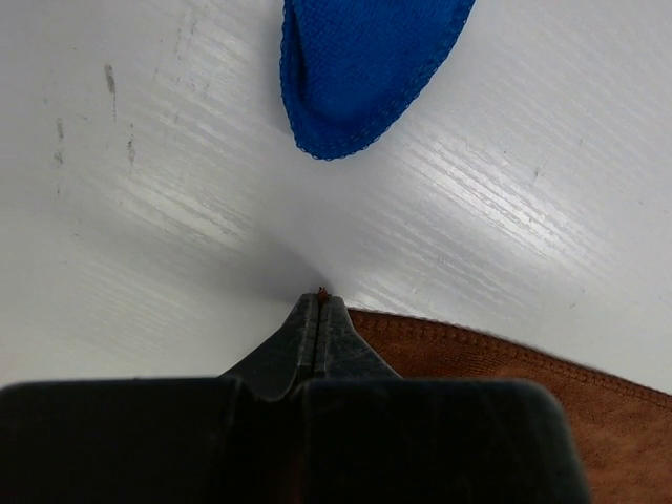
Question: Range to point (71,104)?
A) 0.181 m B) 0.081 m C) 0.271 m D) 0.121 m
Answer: D

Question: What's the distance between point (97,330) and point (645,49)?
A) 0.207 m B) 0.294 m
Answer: A

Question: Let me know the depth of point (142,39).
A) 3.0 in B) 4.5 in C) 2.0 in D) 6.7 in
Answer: B

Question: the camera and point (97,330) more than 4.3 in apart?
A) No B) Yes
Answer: B

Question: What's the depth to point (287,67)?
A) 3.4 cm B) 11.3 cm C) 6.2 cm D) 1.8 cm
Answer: B

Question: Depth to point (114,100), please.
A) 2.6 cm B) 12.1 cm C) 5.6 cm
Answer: B

